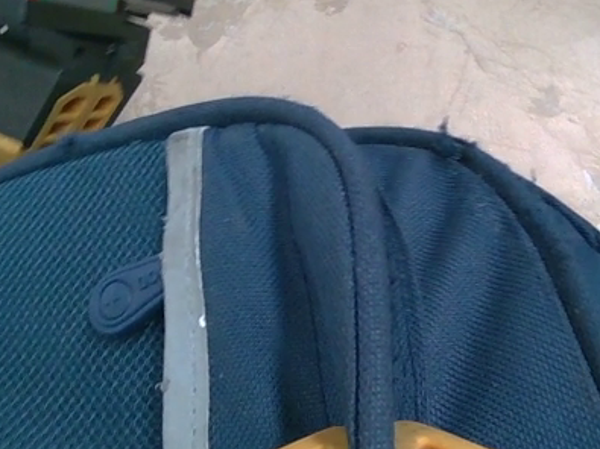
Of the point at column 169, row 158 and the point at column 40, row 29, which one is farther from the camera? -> point at column 40, row 29
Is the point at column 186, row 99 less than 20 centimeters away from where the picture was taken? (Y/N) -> N
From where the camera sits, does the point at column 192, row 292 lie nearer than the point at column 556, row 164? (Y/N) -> Y
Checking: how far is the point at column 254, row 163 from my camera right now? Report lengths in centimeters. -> 12.4
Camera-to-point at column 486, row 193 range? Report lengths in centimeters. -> 13.2
